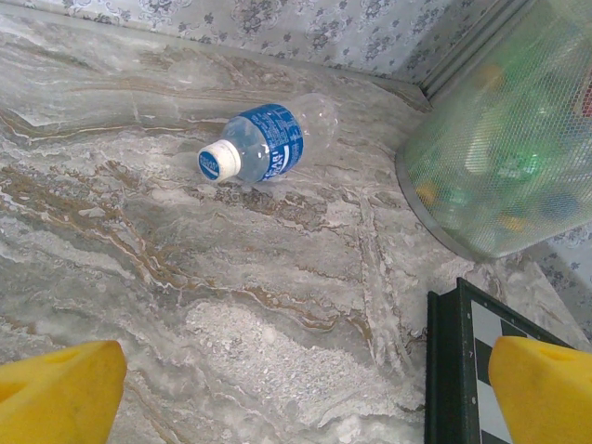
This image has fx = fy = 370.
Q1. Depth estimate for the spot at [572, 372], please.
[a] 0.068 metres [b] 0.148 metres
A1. a

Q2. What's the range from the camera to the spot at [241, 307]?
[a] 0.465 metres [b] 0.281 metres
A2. b

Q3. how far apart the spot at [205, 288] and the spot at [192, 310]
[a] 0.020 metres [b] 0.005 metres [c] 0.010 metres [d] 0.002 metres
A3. a

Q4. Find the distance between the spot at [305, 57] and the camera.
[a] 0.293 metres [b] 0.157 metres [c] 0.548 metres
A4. c

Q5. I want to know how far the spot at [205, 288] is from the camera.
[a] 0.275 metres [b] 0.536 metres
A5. a

